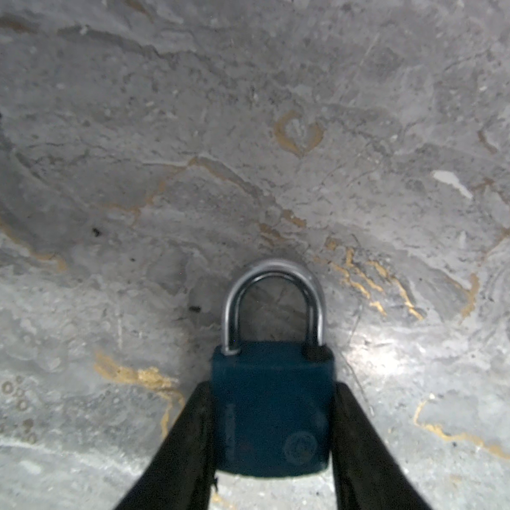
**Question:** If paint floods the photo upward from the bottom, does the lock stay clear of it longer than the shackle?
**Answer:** no

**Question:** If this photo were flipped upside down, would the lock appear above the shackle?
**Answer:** yes

